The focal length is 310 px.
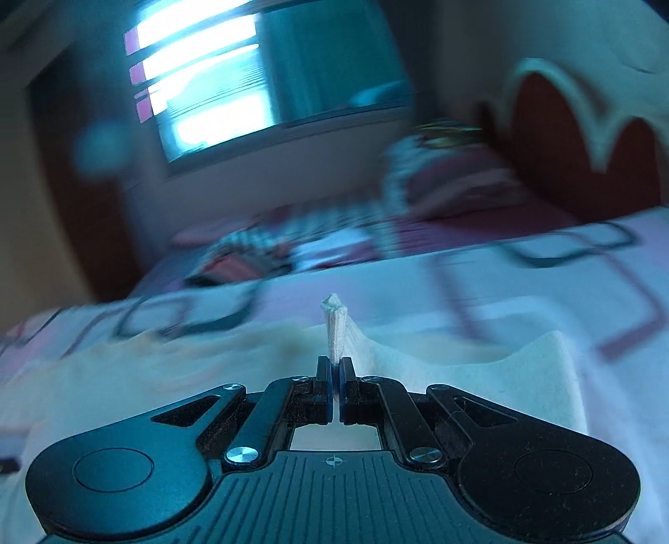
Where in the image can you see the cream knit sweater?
(540, 368)

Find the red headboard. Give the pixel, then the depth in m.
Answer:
(546,137), 0.896 m

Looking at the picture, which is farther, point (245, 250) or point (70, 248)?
point (70, 248)

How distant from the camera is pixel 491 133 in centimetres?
132.4

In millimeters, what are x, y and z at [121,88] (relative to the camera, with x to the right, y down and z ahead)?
(-1356, -1289, 1322)

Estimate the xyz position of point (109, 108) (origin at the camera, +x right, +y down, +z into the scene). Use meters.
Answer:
(-1.393, -1.128, 1.305)

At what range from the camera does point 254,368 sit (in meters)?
0.25

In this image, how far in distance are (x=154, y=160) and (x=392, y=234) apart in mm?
1641

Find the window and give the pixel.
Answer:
(201, 84)

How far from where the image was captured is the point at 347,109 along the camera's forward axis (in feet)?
5.46

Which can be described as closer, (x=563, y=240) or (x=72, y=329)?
(x=563, y=240)

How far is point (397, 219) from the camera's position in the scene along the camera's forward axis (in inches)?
47.42

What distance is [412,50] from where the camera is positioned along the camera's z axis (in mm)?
1289

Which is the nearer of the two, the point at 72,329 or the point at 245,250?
the point at 72,329

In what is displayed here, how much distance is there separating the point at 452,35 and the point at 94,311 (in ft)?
6.67

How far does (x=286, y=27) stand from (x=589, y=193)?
185.1 cm

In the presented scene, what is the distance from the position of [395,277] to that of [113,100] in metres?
2.10

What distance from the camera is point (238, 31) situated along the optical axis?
141.2 centimetres

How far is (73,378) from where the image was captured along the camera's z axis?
0.917 ft

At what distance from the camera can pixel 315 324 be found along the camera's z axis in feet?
0.95
